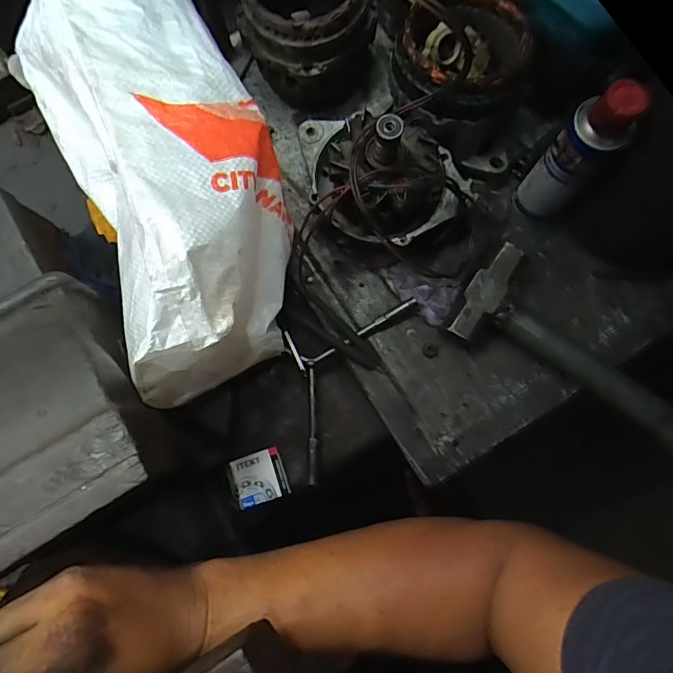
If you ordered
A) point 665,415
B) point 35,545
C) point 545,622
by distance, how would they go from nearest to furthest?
point 35,545 < point 545,622 < point 665,415

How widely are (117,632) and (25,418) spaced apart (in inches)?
5.08

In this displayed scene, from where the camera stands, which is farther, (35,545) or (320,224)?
(320,224)

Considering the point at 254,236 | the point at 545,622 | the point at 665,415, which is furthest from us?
the point at 665,415

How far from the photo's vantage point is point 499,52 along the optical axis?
465 millimetres

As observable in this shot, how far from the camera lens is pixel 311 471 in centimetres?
49.1

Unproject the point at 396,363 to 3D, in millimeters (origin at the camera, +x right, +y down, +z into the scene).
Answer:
(65, 30, 494)

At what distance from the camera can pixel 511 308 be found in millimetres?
460

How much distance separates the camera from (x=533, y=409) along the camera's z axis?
1.617 ft

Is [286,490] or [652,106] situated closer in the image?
[652,106]

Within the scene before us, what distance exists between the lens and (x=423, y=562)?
1.078 ft

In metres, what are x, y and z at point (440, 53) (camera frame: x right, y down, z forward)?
(0.110, -0.298, 0.479)

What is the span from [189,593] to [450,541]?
18.6 cm

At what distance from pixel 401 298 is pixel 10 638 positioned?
15.98 inches

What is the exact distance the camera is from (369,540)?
1.125 feet

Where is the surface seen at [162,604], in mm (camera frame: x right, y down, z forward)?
(-104, 161, 272)

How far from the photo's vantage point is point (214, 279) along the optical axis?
1.061 ft

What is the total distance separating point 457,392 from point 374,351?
99mm

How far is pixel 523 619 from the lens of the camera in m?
0.278

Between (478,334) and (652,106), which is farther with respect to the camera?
(478,334)

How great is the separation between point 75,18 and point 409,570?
0.488 m

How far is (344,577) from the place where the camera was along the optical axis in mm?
314

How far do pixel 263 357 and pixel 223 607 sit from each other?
0.213 metres
